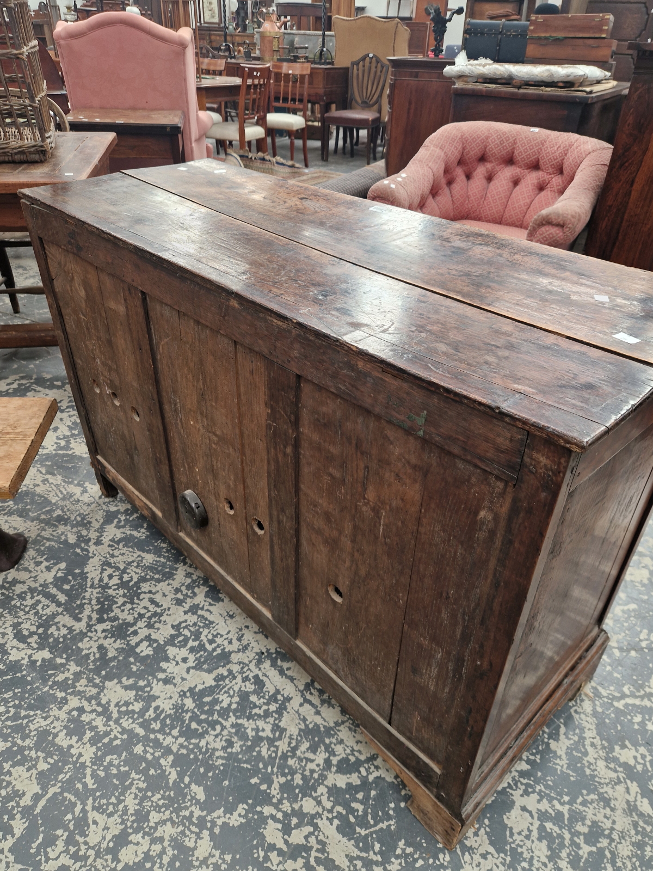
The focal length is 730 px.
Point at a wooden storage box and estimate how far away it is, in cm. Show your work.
Position in the image: (570, 50)
Endpoints: (526, 49), (615, 50)
Apparent size = √((615 - 526)² + (50 - 49)²) = 89 px
True size ≈ 35.3 cm
Distance = focal length × true size / apparent size = 730 × 35.3 / 89 = 289.5 cm
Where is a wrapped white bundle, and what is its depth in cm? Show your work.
Position in the image: (522, 72)
Endpoints: (444, 69), (609, 76)
Apparent size = √((609 - 444)² + (76 - 69)²) = 165 px
True size ≈ 61.1 cm
Distance = focal length × true size / apparent size = 730 × 61.1 / 165 = 270.3 cm
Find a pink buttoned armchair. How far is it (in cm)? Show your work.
Position in the image: (503, 181)
Endpoints: (371, 187), (603, 182)
Apparent size = √((603 - 371)² + (187 - 182)²) = 232 px
True size ≈ 77.9 cm
Distance = focal length × true size / apparent size = 730 × 77.9 / 232 = 245.1 cm
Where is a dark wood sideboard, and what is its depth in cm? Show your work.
Position in the image: (483, 103)
Endpoints: (387, 106), (621, 110)
Apparent size = √((621 - 387)² + (110 - 106)²) = 234 px
True size ≈ 95.1 cm
Distance = focal length × true size / apparent size = 730 × 95.1 / 234 = 296.7 cm
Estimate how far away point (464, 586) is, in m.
1.115
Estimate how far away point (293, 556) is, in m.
1.345
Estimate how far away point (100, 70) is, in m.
3.040
